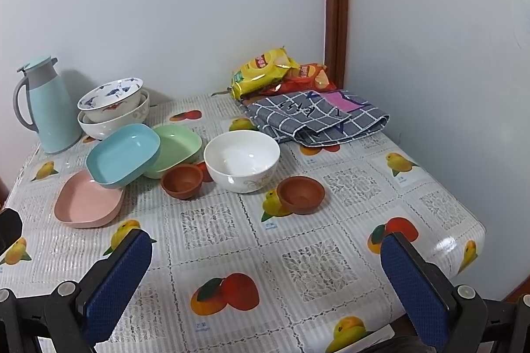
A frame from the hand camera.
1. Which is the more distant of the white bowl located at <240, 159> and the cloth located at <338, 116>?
The cloth
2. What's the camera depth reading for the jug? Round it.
About 50 centimetres
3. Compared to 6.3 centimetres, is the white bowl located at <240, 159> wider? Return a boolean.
True
